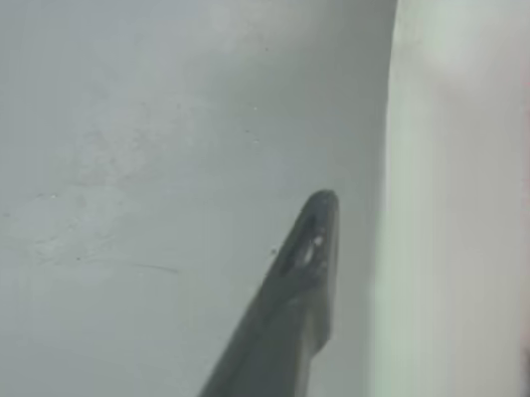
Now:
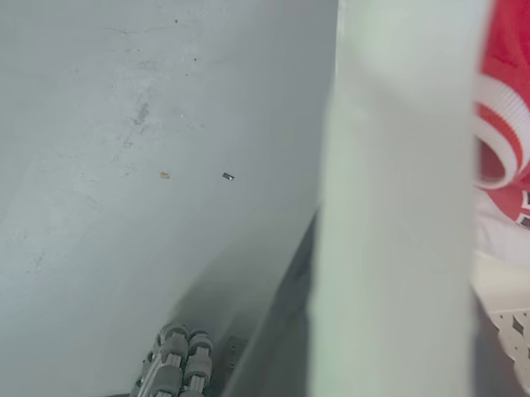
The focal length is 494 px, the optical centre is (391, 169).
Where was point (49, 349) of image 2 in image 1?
out of view
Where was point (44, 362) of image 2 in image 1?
out of view
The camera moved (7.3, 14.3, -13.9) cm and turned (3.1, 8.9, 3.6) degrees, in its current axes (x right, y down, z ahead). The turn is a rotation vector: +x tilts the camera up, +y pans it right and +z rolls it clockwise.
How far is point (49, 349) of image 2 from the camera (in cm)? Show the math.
Match in image 1: out of view, so can't triangulate
Depth ≈ 40.6 cm
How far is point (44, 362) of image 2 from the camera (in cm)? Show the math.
Match in image 1: out of view, so can't triangulate
Depth ≈ 40.9 cm
